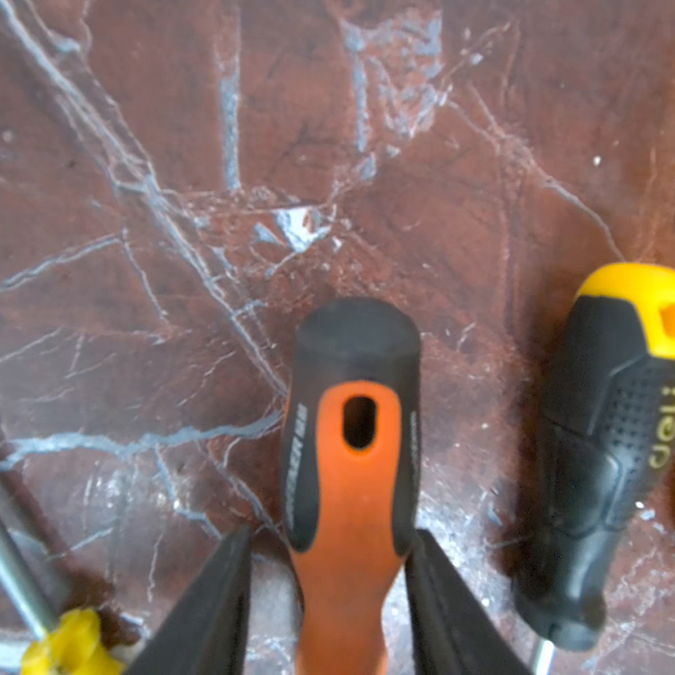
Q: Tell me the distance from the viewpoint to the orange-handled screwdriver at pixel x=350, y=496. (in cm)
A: Depth: 6.8 cm.
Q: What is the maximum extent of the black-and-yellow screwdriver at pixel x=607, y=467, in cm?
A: It comes to about 8.6 cm.
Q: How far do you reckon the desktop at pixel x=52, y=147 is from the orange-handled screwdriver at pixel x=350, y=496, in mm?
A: Somewhere around 94 mm.
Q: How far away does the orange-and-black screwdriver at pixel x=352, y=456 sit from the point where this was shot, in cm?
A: It's 6.7 cm away.
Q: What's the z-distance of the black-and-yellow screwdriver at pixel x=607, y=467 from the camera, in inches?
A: It's roughly 3.2 in from the lens.
